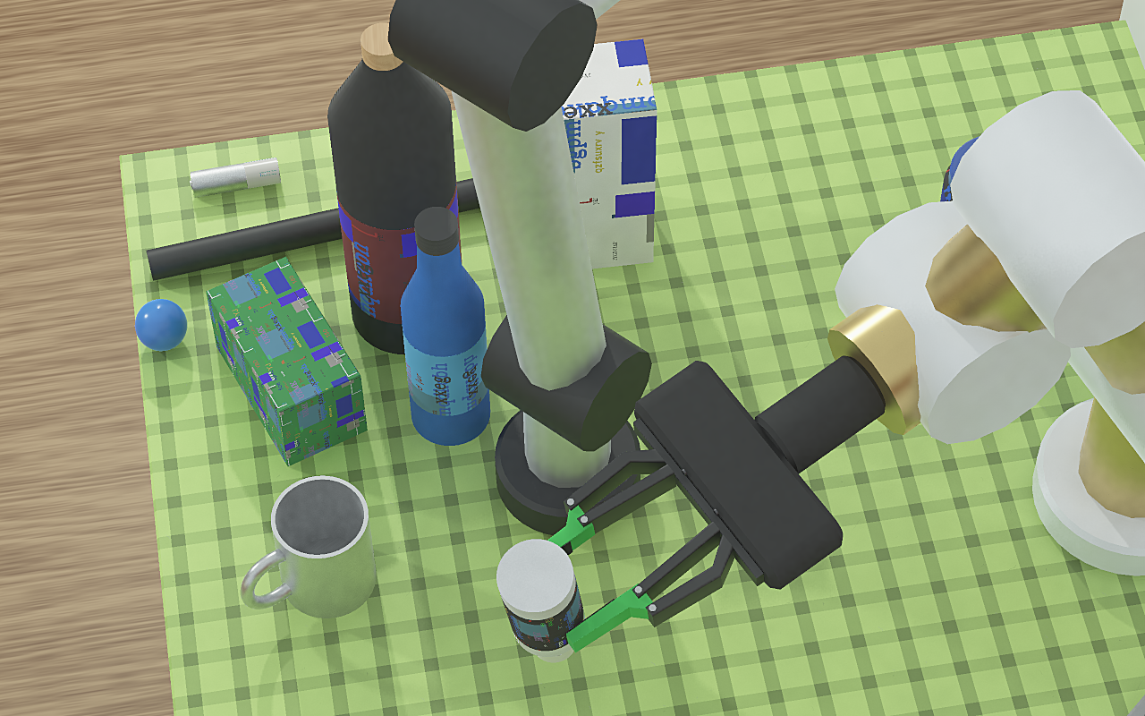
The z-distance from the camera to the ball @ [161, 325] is 2.11 m.
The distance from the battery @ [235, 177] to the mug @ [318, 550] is 0.35 m.
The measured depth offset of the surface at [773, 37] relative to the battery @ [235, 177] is 1.12 m.
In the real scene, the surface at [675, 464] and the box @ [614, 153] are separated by 0.36 m, point to point.
